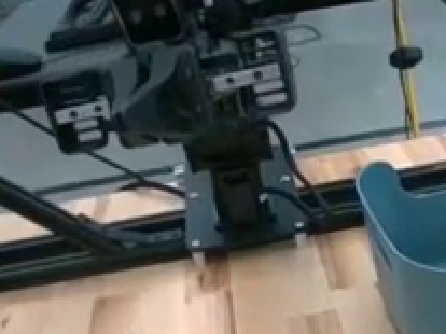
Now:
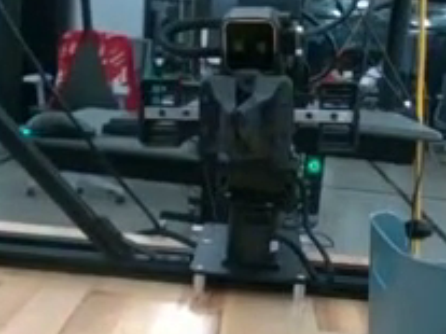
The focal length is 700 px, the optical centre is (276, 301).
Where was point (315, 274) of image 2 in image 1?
[311, 211]
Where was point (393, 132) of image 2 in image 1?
out of view
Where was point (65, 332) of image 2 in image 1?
out of view
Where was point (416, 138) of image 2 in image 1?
out of view
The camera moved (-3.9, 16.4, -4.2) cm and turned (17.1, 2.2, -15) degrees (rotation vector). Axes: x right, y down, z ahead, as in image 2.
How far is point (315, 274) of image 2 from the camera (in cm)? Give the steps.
In image 1: (311, 211)
Lens distortion: small
With the camera's turn undone = (311, 211) rotated by (-17.1, -2.2, 15) degrees = (279, 428)
Disparity in y = 428 - 274 = 154 px
Pixels from centre = 428 - 301 = 127 px
Depth = (focal length * move down - pixels from centre * move ahead) / disparity = (700 * 16.4 - 127 * (-4.2)) / 154 = (11480 - (-533.4)) / 154 = 12013.4 / 154 = 78.0 cm
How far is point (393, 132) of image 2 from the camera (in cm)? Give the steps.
In image 1: out of view, so can't triangulate
Estimated depth: about 124.8 cm
